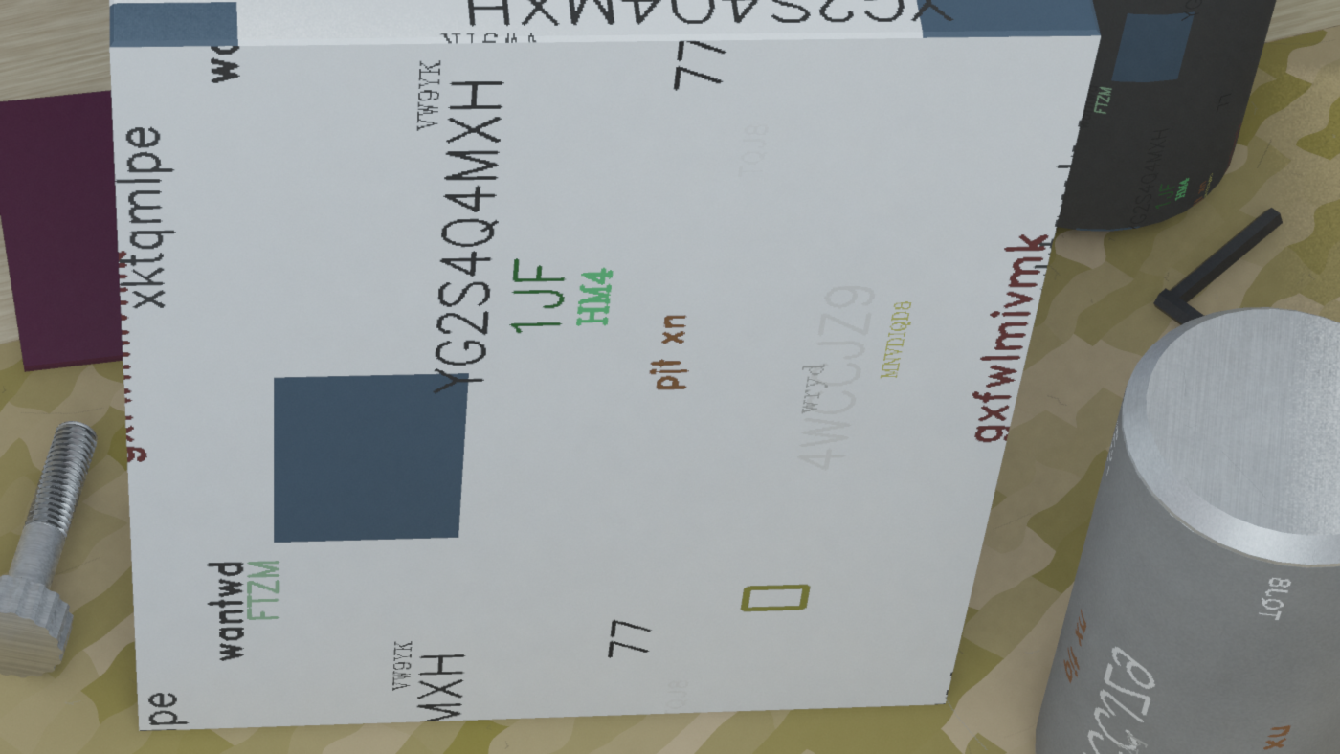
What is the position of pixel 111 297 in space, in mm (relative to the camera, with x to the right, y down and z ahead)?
(-133, -19, 915)

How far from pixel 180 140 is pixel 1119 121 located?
29.7 centimetres

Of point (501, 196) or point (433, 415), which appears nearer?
point (501, 196)

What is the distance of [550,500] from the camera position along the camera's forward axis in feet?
2.591

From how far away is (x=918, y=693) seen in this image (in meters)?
0.856

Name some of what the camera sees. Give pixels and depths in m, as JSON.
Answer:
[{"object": "hex key", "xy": [1215, 268], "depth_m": 0.947}, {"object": "bolt", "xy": [38, 557], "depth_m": 0.847}]

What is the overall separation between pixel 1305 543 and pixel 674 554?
0.138 m

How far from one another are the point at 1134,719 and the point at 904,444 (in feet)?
0.247

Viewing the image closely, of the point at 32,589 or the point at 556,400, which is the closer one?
the point at 556,400

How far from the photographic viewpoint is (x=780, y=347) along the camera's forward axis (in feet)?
2.491

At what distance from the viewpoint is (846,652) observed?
0.841 metres

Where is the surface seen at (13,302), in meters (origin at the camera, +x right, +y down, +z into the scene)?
(-0.156, -0.018, 0.913)

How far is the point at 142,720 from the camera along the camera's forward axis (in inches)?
32.89

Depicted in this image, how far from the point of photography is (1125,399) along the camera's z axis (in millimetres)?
767

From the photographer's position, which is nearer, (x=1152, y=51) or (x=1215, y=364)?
(x=1215, y=364)

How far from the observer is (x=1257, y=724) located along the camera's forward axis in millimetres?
785

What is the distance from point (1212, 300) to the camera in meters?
0.946

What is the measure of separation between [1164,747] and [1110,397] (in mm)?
145
